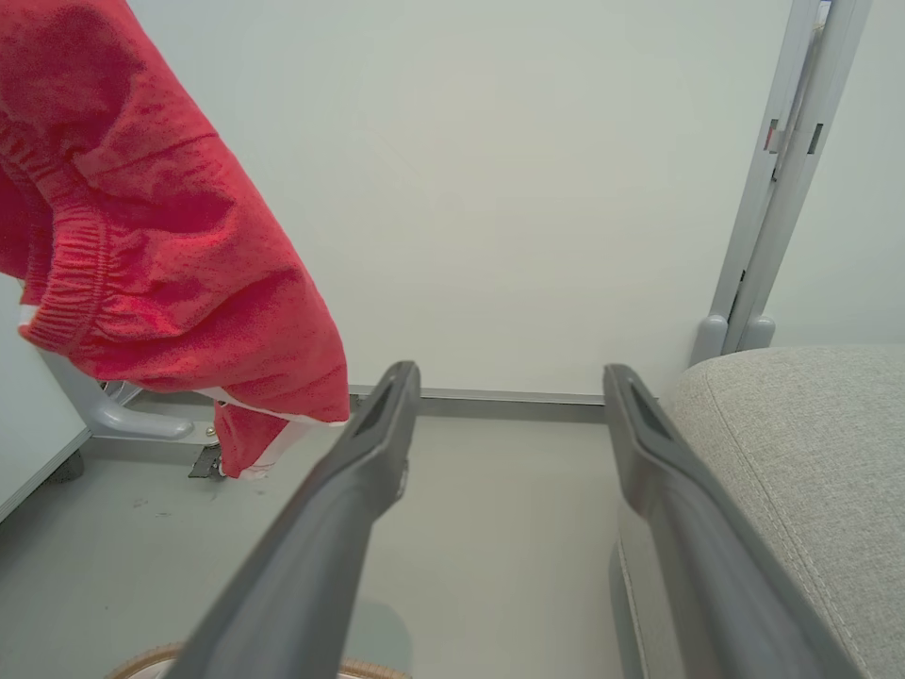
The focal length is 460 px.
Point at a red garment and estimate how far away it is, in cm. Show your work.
Pixel: (103, 204)
Edges: (24, 278), (220, 139)
Size in the image = sqrt((220 - 24)^2 + (278 - 139)^2) = 240 px
Physical size ≈ 9.9 cm
Depth = focal length * physical size / size in the image = 460 * 9.9 / 240 = 19.0 cm
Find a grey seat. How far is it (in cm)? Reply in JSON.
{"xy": [898, 455], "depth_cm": 28.4}
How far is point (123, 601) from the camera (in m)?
0.553
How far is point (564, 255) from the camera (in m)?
0.649
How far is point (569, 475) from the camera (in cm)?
72.7
